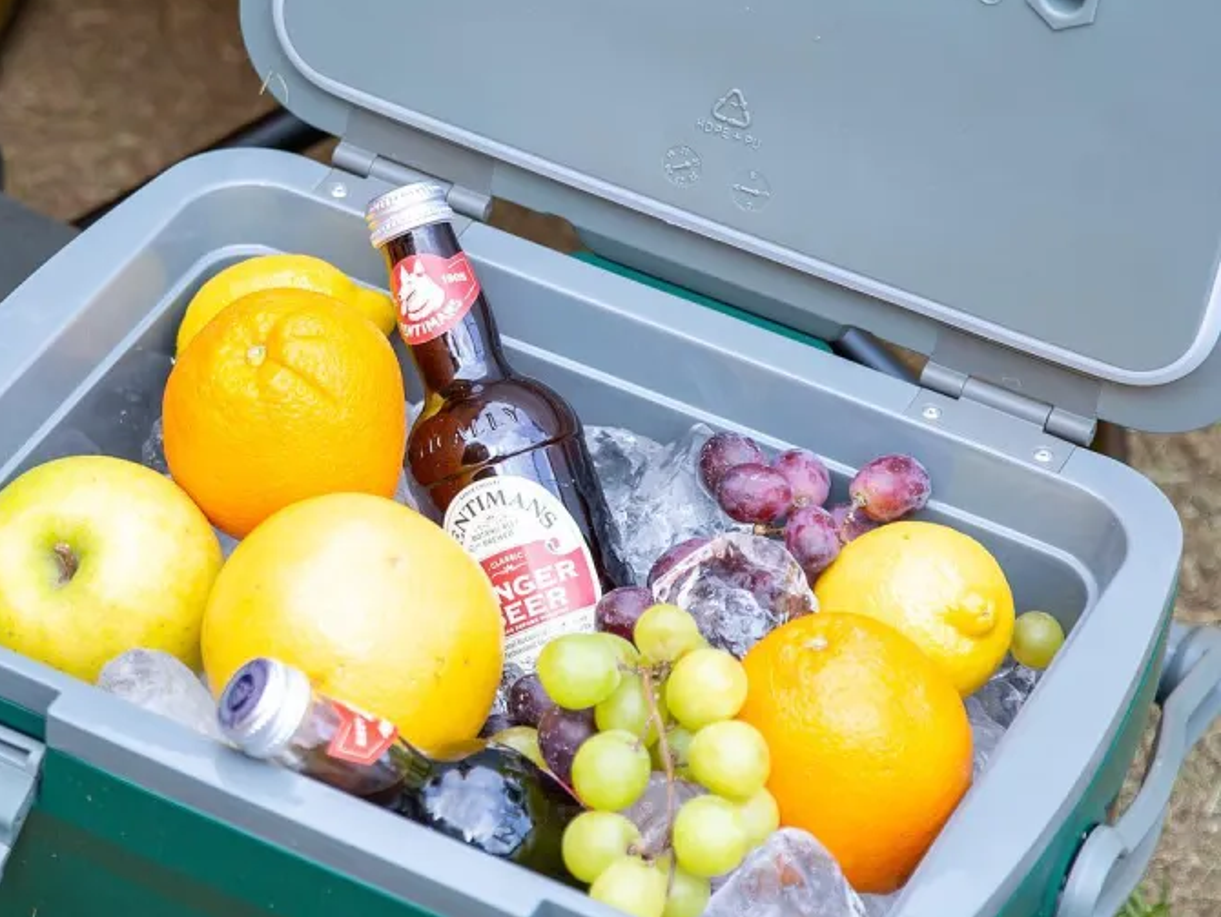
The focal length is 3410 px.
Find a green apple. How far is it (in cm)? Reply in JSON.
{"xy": [90, 566], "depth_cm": 111.8}
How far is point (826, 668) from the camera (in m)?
1.07
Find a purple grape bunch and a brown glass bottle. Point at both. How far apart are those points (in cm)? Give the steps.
Purple grape bunch: at (804, 496), depth ~ 118.5 cm
Brown glass bottle: at (494, 440), depth ~ 118.4 cm
Difference across the image ~ 10.9 cm
Depth difference = 118.5 - 118.4 = 0.1 cm
Distance = sqrt(difference across the image**2 + depth difference**2) = sqrt(10.9**2 + 0.1**2) = 10.9 cm
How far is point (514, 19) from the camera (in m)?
1.21
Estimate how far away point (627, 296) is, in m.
1.24
